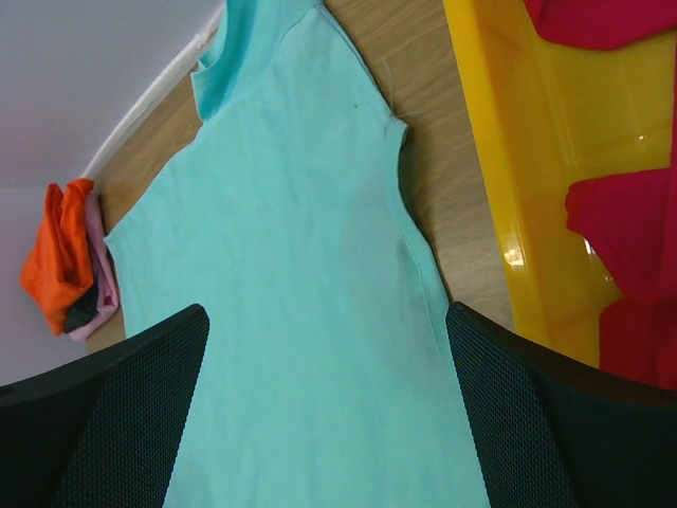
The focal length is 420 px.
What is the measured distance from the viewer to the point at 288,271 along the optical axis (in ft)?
1.148

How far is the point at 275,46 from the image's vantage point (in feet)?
1.083

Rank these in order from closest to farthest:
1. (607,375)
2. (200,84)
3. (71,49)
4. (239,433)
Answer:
(607,375), (200,84), (239,433), (71,49)

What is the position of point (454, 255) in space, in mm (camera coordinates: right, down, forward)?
(66, 0, 243)

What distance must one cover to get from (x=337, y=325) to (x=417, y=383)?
76mm

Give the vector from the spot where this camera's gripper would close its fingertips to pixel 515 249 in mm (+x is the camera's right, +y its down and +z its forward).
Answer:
(72, -22, 7)

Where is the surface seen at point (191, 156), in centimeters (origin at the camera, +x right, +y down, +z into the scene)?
(-16.5, -11.0, 45.6)

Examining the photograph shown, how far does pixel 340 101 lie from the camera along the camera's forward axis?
299 millimetres

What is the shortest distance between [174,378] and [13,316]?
2.967 feet

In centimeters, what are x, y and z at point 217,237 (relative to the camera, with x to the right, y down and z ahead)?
(-12.9, -1.9, 43.3)

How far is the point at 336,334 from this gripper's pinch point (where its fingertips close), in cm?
16.9

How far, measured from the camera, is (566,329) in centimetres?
16.0

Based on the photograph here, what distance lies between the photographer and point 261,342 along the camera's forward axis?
15.10 inches

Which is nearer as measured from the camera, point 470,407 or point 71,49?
point 470,407

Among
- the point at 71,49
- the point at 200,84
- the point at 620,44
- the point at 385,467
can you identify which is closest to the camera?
the point at 620,44

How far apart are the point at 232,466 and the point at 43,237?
52.1 centimetres

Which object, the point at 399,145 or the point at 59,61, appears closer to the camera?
the point at 399,145

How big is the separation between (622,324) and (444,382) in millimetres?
111

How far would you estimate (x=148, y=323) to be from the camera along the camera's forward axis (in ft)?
1.921

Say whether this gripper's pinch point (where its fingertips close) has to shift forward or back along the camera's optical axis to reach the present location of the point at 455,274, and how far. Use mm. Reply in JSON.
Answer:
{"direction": "forward", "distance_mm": 94}

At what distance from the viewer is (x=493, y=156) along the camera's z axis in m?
0.160

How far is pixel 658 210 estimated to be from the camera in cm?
15.7

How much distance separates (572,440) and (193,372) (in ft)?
0.357

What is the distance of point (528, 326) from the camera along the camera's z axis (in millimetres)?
154

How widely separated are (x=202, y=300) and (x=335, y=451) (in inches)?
9.10

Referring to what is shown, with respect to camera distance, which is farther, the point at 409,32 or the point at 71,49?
the point at 71,49

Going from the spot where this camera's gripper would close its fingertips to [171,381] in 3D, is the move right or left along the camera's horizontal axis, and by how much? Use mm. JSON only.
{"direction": "left", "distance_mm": 42}
